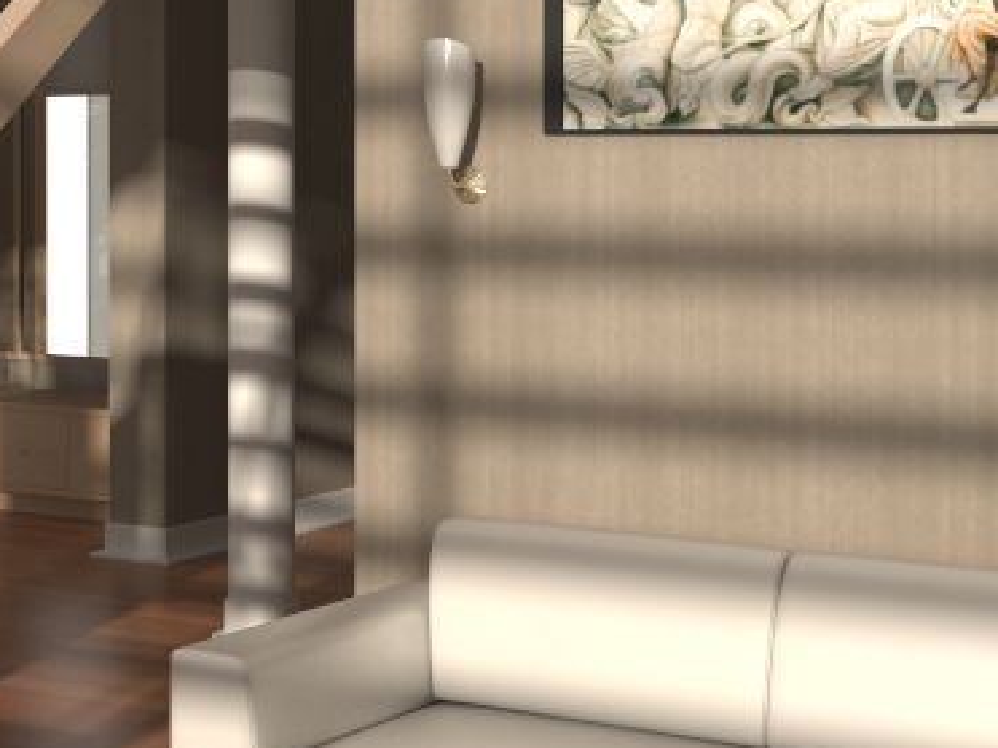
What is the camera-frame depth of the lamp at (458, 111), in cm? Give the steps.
Edges: (449, 37), (458, 200)
Actual size across the view: about 35.2 cm
Size in pixels = sqrt((458 - 449)^2 + (200 - 37)^2) = 163 px
Focal length: about 2380 px
Distance from the camera = focal length * actual size / size in pixels = 2380 * 35.2 / 163 = 514.0 cm
